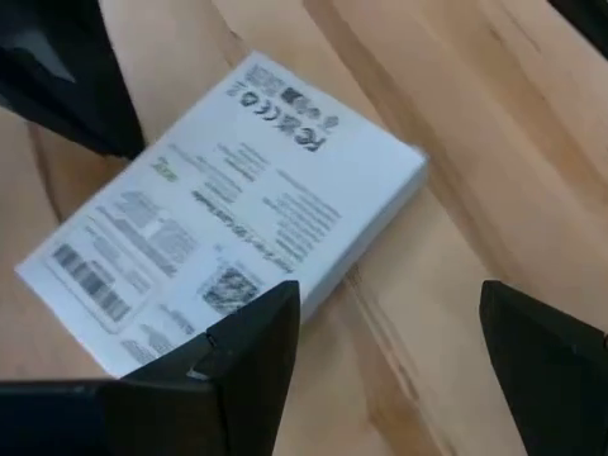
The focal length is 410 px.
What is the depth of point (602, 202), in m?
0.141
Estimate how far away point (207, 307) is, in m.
0.118
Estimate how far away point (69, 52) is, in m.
0.125
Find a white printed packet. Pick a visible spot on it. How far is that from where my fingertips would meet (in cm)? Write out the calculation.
Where the fingertips would meet: pixel (399, 303), depth ≈ 11.0 cm
White printed packet: pixel (252, 203), depth ≈ 12.7 cm
Ahead = object depth - fingertip depth = 12.7 - 11.0 = 1.7 cm
Right of the fingertips ≈ -4.4 cm
Down from the fingertips ≈ -2.8 cm
Straight-line distance = √(ahead² + right² + down²) = √(1.7² + (-4.4)² + (-2.8)²) = 5.5 cm
